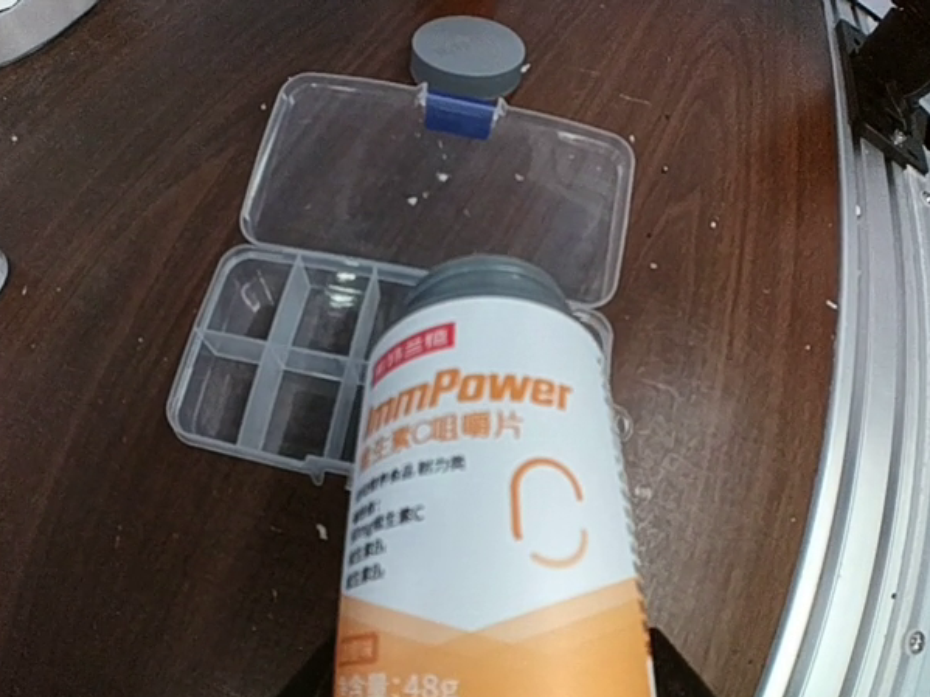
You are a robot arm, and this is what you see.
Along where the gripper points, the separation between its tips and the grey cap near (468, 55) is 17.5 centimetres.
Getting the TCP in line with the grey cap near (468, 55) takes 1.3 centimetres left and 13.8 centimetres up.
